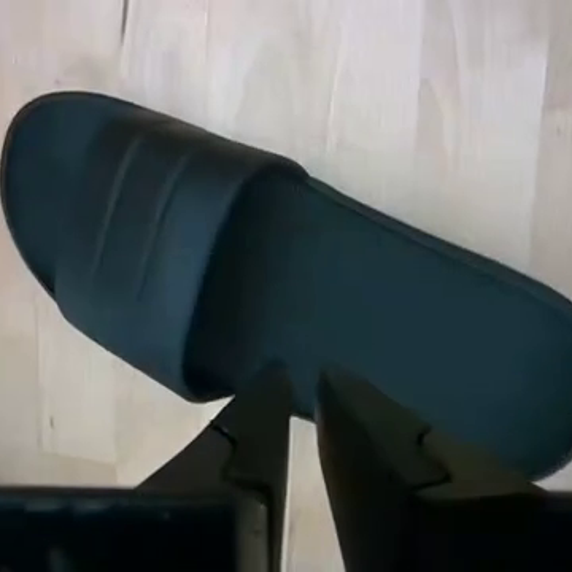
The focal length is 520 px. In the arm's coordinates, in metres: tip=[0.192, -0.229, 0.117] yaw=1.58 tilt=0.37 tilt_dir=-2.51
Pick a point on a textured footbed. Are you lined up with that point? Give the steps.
Textured footbed: pixel (342, 291)
Going straight down, the gripper lands at: (320, 328)
Error right in the image ≈ 0.008 m
Error up in the image ≈ 0.015 m
Image right, in the arm's axes = (cos(yaw), sin(yaw)) = (cos(1.58), sin(1.58)) = (-0.009, 1.000)
Image up, in the arm's axes = (-sin(yaw), cos(yaw)) = (-1.000, -0.009)
Move = error right × image right + error up × image up = 0.008 × (-0.009, 1.000) + 0.015 × (-1.000, -0.009) = (-0.015, 0.008) m
Goal = tip + move = (0.192, -0.229) + (-0.015, 0.008) = (0.177, -0.221) m
Length of the move = √((-0.015)² + 0.008²) = 0.017 m
Lined up (within 0.02 m)? 0.017 < 0.02, so yes
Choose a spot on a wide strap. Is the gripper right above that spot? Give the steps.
Wide strap: pixel (166, 177)
Going straight down, the gripper lands at: (320, 328)
Error right in the image ≈ -0.052 m
Error up in the image ≈ 0.056 m
Image right, in the arm's axes = (cos(yaw), sin(yaw)) = (cos(1.58), sin(1.58)) = (-0.009, 1.000)
Image up, in the arm's axes = (-sin(yaw), cos(yaw)) = (-1.000, -0.009)
Move = error right × image right + error up × image up = -0.052 × (-0.009, 1.000) + 0.056 × (-1.000, -0.009) = (-0.056, -0.053) m
Goal = tip + move = (0.192, -0.229) + (-0.056, -0.053) = (0.136, -0.282) m
Length of the move = √((-0.056)² + (-0.053)²) = 0.077 m
Lined up (within 0.02 m)? 0.077 ≥ 0.02, so no
